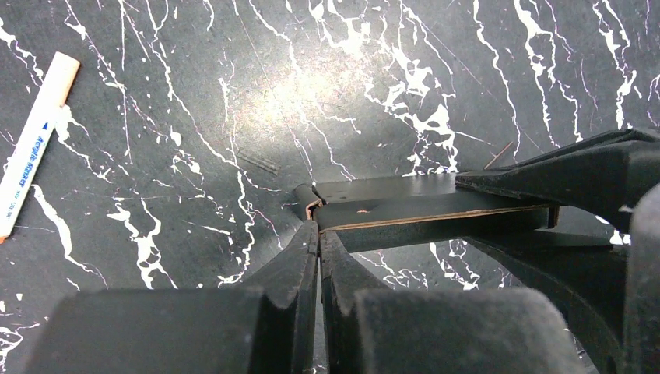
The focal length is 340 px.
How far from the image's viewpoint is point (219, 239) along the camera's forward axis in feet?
0.755

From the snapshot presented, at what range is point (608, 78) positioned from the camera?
0.262 metres

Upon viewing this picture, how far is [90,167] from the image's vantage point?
0.211m

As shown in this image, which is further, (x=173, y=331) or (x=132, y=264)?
(x=132, y=264)

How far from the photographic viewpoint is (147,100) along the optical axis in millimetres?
212

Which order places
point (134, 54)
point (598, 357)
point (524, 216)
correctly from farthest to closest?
point (134, 54), point (524, 216), point (598, 357)

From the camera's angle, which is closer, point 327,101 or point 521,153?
point 327,101

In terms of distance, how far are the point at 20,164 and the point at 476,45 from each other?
30.6 centimetres

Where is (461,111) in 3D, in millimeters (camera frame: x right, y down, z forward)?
(101, -58, 246)

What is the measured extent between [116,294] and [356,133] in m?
0.213

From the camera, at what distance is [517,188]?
0.470ft

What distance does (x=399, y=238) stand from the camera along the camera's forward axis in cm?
15.4

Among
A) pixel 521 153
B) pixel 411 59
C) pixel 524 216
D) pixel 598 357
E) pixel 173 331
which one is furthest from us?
pixel 521 153

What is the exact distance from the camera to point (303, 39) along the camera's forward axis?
0.729ft

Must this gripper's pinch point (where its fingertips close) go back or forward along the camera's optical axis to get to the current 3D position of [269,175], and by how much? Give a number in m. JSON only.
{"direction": "forward", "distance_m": 0.081}

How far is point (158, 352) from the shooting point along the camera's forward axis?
0.097ft

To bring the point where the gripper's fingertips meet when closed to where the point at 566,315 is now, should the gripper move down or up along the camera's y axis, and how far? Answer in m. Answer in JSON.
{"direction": "down", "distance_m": 0.029}

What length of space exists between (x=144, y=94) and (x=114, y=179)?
5.8cm

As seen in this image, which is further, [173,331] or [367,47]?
[367,47]

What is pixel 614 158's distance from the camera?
0.089m

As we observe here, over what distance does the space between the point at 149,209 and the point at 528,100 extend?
0.284 meters

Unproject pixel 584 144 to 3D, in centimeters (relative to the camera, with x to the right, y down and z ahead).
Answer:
(12.3, -2.2, 15.7)

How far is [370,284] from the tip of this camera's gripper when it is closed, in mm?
69

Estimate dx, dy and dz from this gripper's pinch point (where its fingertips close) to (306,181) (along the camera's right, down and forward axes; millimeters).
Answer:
(-10, -24, 85)

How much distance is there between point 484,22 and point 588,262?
18.3cm

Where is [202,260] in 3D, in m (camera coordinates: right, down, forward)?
(-0.083, 0.048, 0.230)
